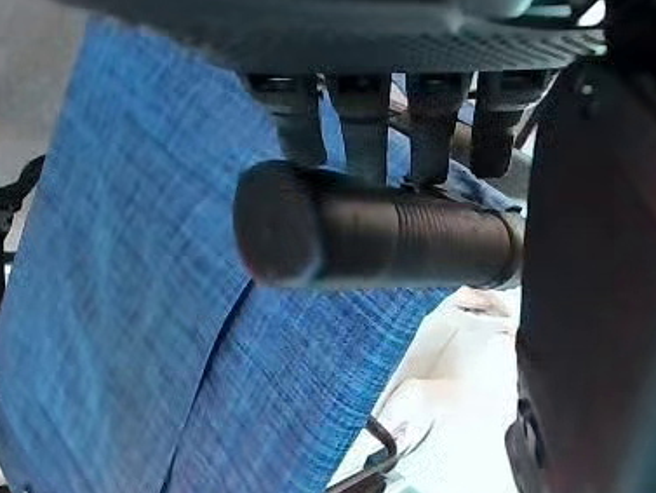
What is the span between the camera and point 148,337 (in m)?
0.37

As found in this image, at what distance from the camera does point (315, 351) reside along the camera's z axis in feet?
0.90

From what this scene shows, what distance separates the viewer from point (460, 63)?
82 millimetres

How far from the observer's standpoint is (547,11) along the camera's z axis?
0.193ft

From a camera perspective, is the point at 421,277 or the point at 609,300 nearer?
the point at 609,300

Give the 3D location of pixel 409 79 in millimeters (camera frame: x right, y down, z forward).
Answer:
(18, -37, 115)

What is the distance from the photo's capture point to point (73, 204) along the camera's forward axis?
0.44 meters

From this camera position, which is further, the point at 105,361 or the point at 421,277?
the point at 105,361

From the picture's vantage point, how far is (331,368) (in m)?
0.27

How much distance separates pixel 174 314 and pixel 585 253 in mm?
317

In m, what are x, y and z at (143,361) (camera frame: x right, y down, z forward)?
(-0.118, 0.075, 0.371)

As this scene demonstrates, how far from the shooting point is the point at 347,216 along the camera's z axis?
4.21 inches

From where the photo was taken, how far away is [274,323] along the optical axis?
29.4 centimetres

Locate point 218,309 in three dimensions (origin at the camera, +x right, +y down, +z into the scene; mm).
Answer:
(-62, 36, 322)

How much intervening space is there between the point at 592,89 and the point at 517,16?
0.01 m

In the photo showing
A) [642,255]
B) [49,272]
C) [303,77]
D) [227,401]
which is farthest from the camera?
[49,272]

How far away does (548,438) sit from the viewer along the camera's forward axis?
7.5 centimetres

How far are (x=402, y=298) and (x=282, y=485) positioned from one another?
0.12m

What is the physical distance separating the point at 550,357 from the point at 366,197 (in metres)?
0.05

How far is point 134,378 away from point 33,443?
0.549ft

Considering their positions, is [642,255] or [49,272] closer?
[642,255]

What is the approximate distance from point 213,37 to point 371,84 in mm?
51

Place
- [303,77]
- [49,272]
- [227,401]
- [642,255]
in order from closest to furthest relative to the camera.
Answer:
[642,255] < [303,77] < [227,401] < [49,272]
